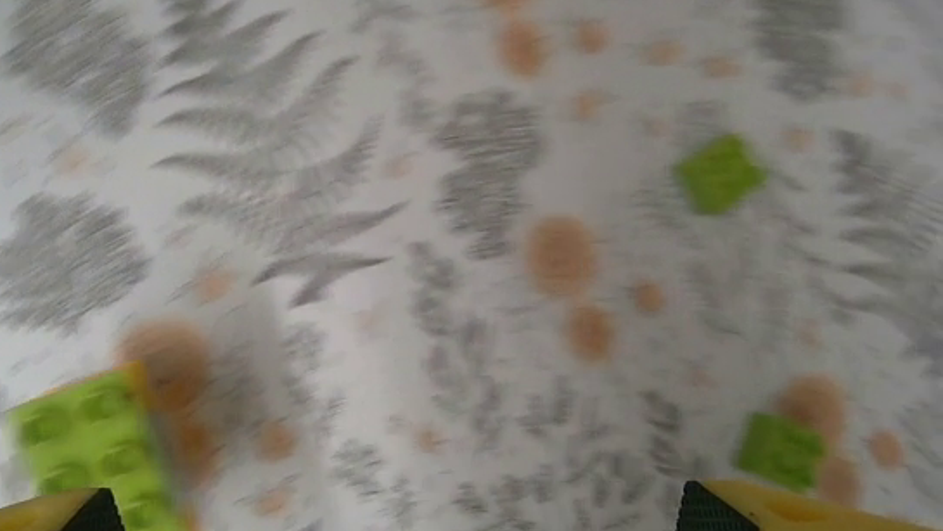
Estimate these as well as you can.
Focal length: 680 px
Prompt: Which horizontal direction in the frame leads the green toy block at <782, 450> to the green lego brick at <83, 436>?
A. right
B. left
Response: B. left

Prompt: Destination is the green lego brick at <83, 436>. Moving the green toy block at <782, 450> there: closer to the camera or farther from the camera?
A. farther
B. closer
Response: B. closer

